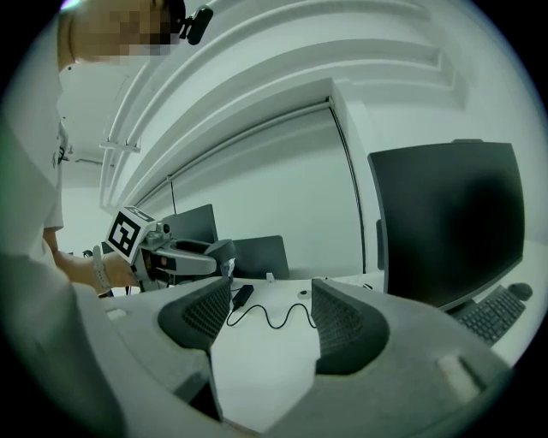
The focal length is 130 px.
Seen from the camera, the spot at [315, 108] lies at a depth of 668 millimeters.
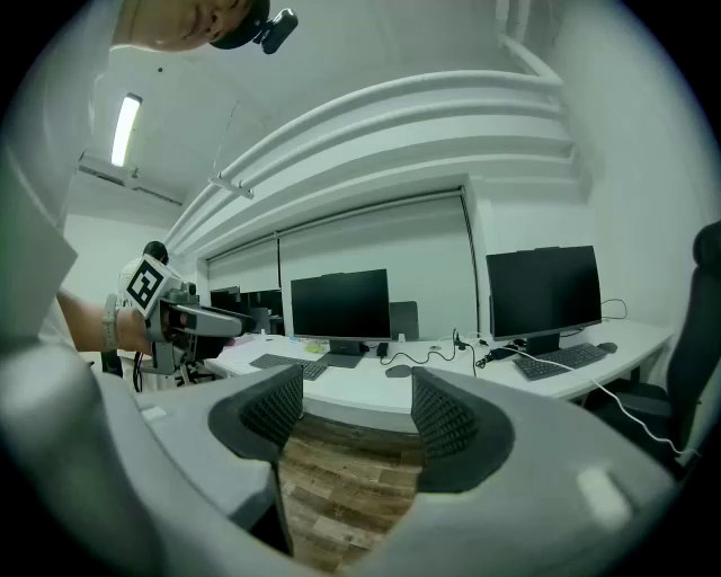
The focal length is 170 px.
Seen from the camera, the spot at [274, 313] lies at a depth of 1680 millimeters.
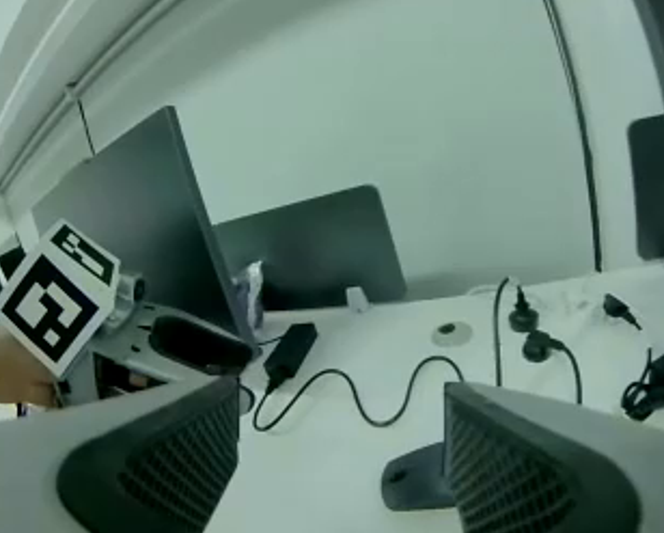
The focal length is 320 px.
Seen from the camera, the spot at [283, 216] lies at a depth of 656 millimeters.
